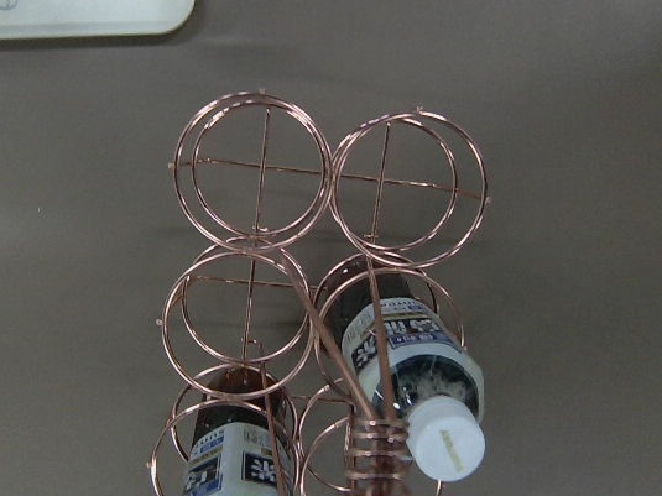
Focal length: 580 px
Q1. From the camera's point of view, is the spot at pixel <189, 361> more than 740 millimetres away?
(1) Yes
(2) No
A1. 2

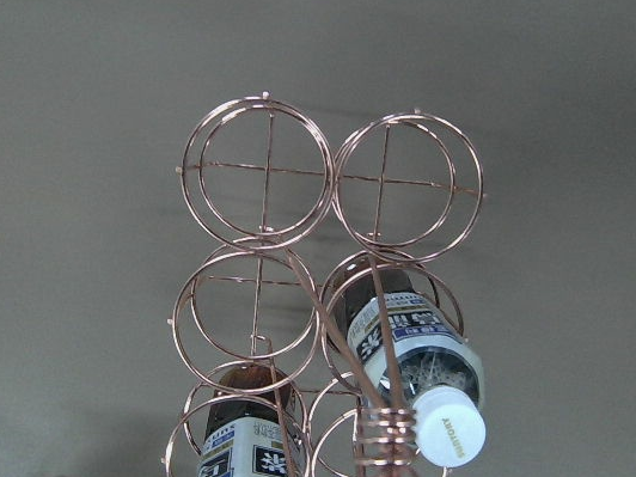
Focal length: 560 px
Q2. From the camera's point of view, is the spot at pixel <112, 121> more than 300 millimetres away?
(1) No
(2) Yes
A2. 2

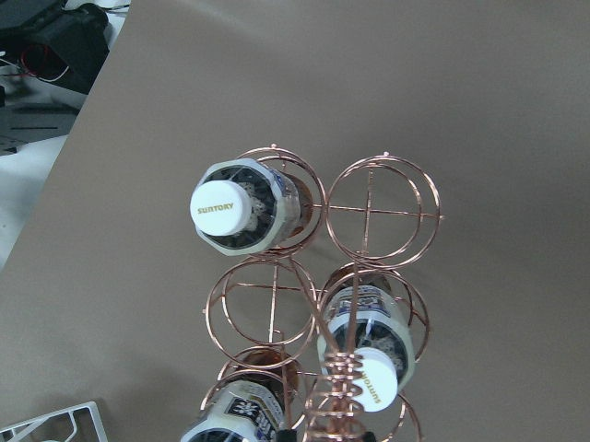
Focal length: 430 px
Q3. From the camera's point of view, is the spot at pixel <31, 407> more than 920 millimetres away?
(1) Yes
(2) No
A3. 2

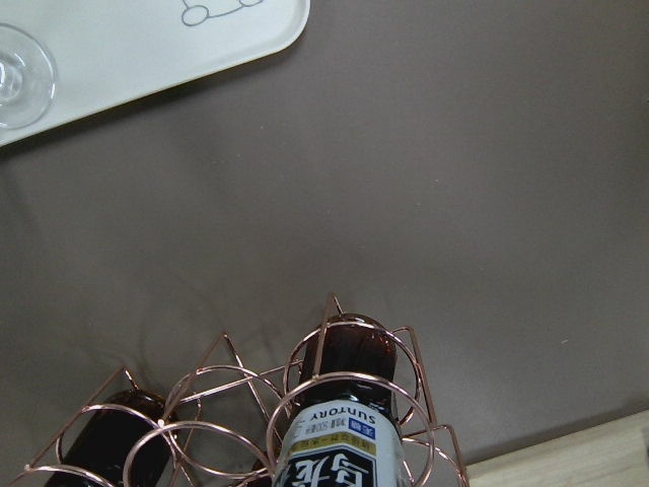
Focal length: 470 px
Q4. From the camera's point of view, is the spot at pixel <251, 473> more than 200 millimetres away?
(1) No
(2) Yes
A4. 2

